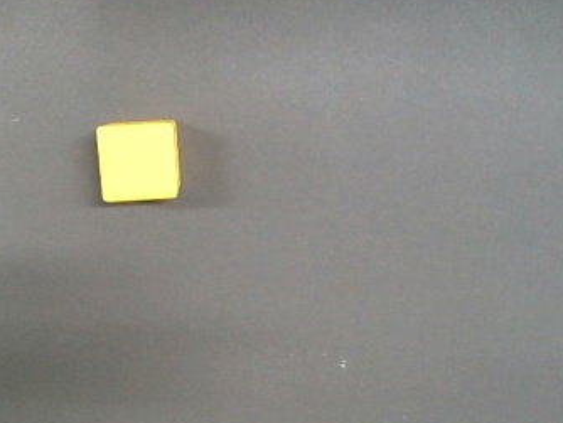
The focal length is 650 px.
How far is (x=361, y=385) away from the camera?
522 mm

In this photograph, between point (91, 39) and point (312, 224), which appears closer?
point (91, 39)

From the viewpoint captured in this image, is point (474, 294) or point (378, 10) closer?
point (378, 10)

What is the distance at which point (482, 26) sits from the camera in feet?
1.607

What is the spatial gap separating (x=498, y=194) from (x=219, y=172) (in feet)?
0.680

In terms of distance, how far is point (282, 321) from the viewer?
50.6 centimetres

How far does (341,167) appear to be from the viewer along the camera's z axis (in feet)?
1.616

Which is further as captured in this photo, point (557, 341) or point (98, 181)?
point (557, 341)

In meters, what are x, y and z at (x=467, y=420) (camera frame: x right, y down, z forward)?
(0.148, 0.169, 0.538)

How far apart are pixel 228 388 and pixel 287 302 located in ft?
0.275

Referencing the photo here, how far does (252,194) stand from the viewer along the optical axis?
19.19 inches

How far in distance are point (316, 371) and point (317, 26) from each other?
0.260 meters

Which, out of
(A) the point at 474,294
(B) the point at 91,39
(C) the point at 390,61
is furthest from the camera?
(A) the point at 474,294

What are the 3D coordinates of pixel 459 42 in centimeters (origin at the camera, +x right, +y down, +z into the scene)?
(12.4, -11.9, 49.0)

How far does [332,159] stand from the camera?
1.611 ft

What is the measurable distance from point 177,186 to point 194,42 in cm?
10.6

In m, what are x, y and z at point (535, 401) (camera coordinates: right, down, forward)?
(0.200, 0.153, 0.542)

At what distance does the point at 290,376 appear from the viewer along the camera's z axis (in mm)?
514

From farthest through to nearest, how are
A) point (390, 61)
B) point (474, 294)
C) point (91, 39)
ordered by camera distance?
point (474, 294) > point (390, 61) > point (91, 39)

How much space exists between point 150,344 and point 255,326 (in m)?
0.083

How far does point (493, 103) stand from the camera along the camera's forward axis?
0.499m

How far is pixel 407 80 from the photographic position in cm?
48.9
